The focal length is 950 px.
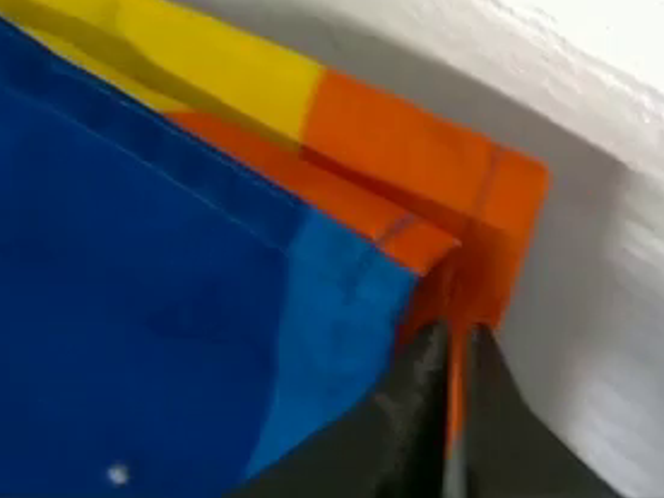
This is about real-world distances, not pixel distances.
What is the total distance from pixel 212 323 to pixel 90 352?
1.10 inches

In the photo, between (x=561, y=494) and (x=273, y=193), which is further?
(x=273, y=193)

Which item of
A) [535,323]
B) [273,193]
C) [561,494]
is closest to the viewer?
[561,494]

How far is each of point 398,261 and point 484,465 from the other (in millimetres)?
58

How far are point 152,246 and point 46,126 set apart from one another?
0.03m

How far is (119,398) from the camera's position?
178 mm

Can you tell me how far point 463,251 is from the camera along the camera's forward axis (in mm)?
156

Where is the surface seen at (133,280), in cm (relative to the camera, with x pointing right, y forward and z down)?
(-3.3, 17.1, 0.5)

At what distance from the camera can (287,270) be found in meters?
0.15

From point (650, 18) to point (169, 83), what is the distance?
0.282ft

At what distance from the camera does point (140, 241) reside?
0.551 ft

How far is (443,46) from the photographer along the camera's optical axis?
0.19 meters

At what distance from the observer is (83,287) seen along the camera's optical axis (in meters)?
0.18

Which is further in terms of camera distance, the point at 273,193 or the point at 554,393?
the point at 554,393

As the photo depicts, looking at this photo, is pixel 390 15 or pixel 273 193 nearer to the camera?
pixel 273 193

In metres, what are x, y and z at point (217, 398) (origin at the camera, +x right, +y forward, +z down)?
(-0.019, 0.167, 0.025)

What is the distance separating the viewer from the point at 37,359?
18.5 cm

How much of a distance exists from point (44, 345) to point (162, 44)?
59 millimetres

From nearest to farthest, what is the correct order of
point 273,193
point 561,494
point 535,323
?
point 561,494, point 273,193, point 535,323

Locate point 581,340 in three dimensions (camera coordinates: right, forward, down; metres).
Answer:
(0.049, 0.181, 0.018)

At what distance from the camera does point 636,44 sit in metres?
0.17

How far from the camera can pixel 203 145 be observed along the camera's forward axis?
15.9 cm
